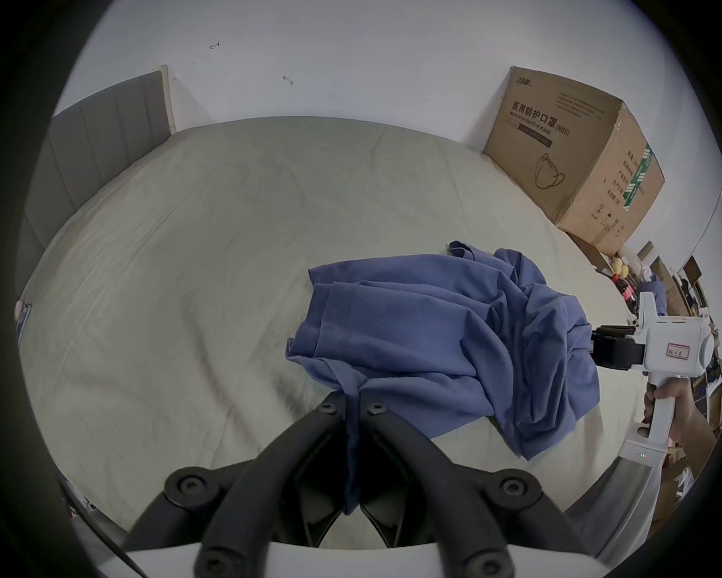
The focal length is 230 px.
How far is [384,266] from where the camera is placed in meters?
0.22

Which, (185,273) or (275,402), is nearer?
(275,402)

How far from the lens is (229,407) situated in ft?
0.48

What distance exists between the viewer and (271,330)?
196mm

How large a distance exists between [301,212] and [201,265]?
6.17 inches

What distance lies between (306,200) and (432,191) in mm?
252

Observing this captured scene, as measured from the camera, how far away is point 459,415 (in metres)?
0.16

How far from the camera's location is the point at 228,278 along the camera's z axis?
222 mm

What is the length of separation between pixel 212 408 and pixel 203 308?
103mm

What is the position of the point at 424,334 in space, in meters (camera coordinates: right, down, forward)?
(0.052, 0.037, 0.180)

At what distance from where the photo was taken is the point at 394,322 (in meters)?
0.18

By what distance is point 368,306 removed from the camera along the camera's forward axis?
0.18 meters

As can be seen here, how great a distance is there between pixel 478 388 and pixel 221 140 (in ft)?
2.78

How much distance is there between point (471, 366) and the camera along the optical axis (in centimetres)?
18.1

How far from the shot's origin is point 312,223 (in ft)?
0.97

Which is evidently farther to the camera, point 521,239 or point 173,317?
point 521,239

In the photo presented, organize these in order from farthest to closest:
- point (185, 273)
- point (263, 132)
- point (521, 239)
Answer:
point (263, 132), point (521, 239), point (185, 273)

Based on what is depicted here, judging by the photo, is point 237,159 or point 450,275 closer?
point 450,275

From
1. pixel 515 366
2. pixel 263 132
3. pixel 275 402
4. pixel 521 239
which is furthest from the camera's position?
pixel 263 132

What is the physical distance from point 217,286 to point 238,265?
0.04m

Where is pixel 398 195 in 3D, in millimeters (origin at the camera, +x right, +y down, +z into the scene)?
(68, -169, 382)

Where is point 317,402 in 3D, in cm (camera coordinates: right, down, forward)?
(-3.5, 9.0, 16.4)

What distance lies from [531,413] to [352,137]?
28.87 inches
